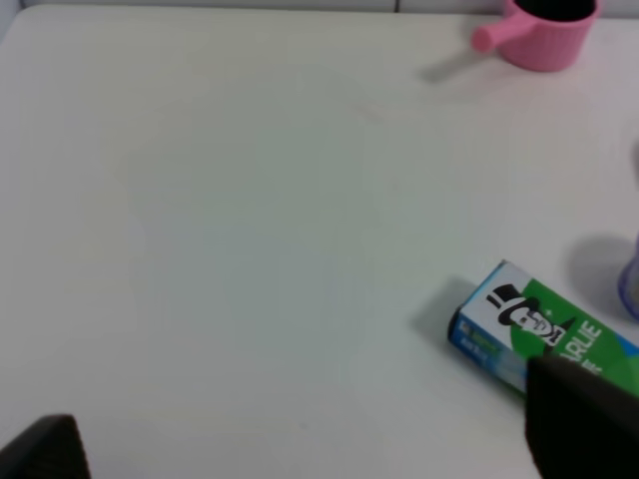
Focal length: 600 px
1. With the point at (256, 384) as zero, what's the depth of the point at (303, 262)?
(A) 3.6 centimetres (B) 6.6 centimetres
B
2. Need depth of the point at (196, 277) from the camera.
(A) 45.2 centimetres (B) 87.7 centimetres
A
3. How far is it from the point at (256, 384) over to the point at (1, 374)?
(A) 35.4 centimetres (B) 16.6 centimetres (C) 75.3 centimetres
B
